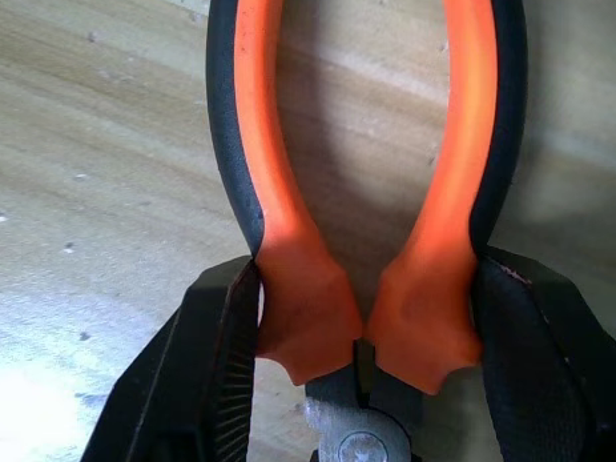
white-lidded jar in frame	false
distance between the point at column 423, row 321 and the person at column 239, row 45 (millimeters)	no person visible
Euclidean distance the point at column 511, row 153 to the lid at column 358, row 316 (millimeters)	not in view
pliers in view	true
